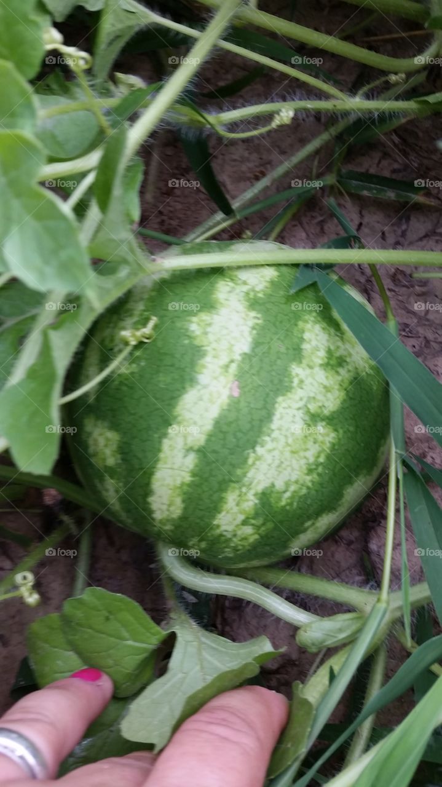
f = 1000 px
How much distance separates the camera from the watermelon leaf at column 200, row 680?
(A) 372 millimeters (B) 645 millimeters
A

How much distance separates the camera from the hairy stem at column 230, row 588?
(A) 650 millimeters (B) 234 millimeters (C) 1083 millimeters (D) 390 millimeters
D

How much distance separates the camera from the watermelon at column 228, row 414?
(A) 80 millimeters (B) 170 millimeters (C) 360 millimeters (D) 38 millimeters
C

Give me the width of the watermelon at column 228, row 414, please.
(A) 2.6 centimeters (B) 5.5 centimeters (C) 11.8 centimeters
C

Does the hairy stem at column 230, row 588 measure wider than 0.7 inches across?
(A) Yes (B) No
B

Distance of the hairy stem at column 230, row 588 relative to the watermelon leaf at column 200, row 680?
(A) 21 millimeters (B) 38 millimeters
B

